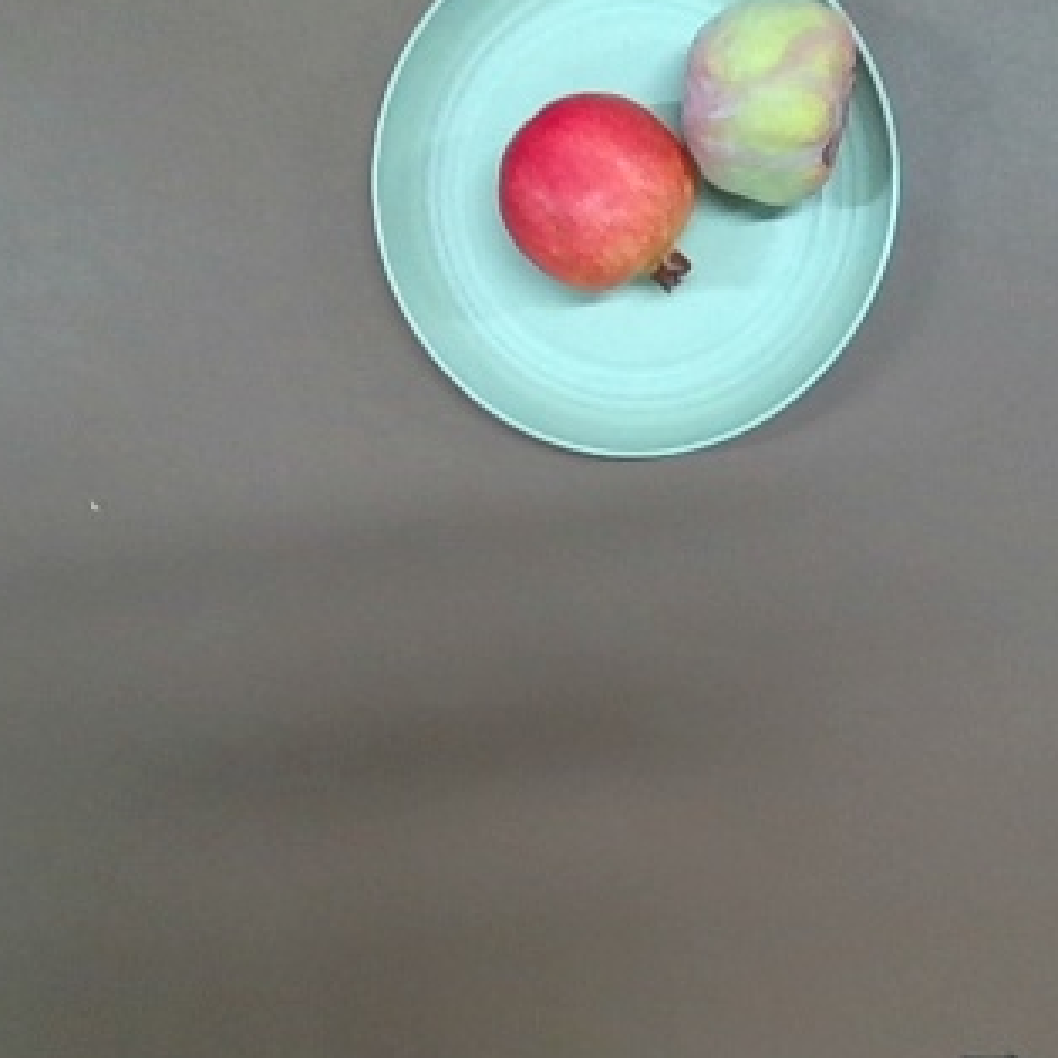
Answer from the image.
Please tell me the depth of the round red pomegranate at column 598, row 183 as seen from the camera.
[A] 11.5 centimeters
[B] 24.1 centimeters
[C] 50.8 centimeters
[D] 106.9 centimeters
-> [C] 50.8 centimeters
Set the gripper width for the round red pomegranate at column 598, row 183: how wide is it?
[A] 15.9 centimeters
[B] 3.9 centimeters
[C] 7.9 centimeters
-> [C] 7.9 centimeters
